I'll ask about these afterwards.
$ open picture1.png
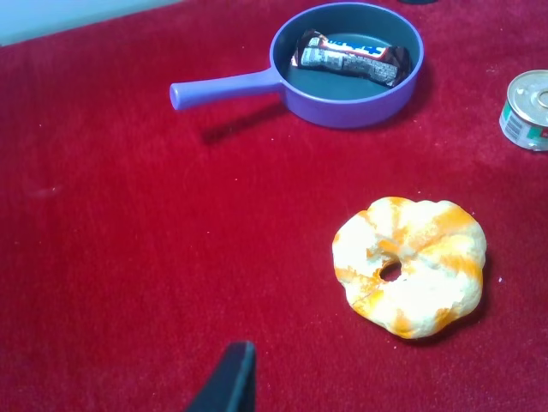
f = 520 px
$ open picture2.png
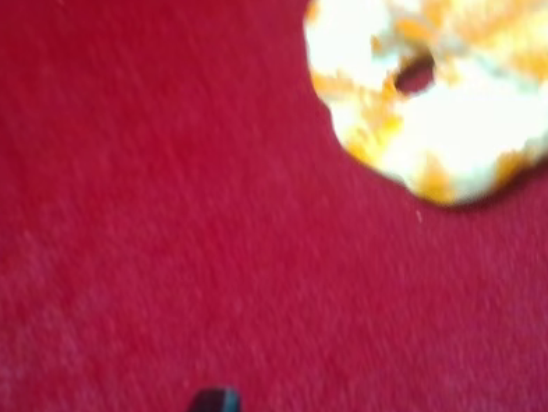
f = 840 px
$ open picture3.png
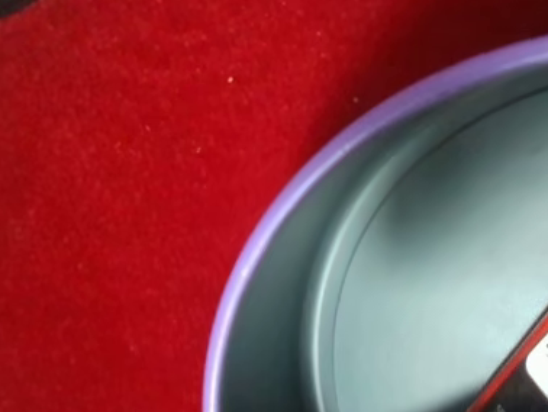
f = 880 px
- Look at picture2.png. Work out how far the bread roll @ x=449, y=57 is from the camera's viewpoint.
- The camera is 317 millimetres from the bread roll @ x=449, y=57.
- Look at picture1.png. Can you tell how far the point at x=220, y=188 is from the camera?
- It's roughly 452 millimetres from the lens.
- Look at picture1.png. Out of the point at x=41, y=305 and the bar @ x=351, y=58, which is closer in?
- The nearer one is the point at x=41, y=305.
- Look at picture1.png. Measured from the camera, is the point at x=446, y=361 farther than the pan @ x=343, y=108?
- no
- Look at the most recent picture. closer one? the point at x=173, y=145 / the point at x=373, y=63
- It looks like the point at x=373, y=63 is nearer.
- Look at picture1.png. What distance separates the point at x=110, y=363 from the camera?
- The camera is 372 millimetres from the point at x=110, y=363.
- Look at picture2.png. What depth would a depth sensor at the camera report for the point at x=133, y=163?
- Looks like 338 millimetres.
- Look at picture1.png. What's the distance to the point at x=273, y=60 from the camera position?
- 481 millimetres or so.
